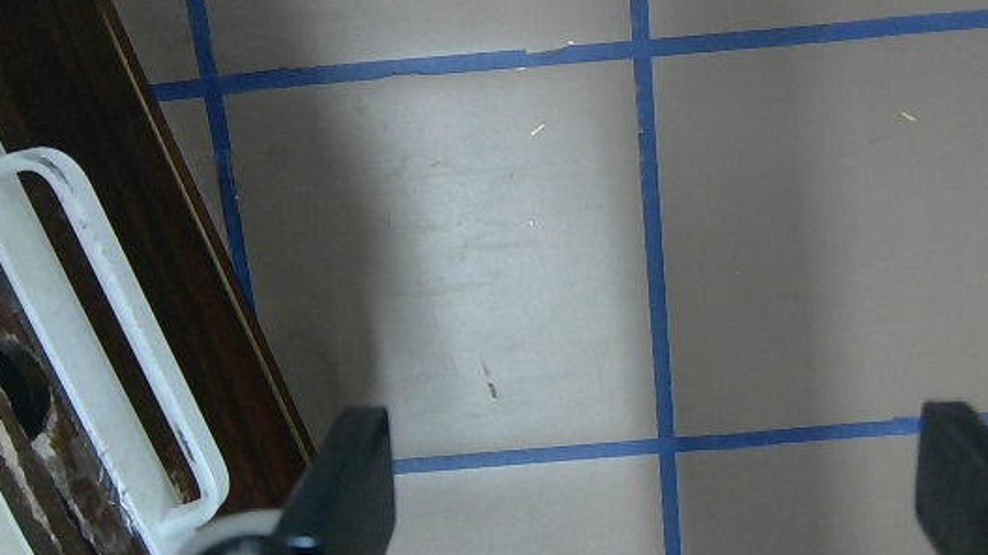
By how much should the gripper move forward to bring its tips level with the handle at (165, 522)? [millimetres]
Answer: About 165 mm.
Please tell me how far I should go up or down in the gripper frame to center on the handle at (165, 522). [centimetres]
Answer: Down 12.4 cm.
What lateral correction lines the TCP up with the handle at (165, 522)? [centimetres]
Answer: Left 18.5 cm.
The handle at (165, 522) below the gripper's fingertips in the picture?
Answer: Yes.
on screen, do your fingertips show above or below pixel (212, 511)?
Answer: Above.
